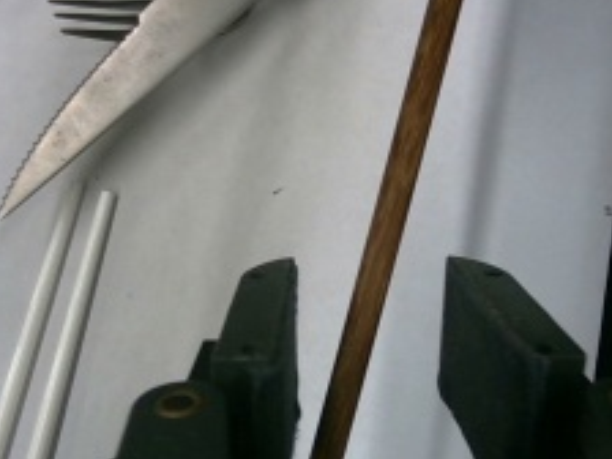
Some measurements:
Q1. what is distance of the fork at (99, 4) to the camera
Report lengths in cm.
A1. about 18.5 cm

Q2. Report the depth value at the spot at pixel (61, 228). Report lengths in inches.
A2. about 7.5 in

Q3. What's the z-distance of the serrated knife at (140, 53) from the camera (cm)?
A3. about 18.0 cm

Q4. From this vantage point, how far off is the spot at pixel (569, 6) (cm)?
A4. about 19.1 cm

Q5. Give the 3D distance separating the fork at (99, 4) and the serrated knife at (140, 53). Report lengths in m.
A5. about 0.022 m

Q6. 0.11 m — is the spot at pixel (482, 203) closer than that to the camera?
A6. no

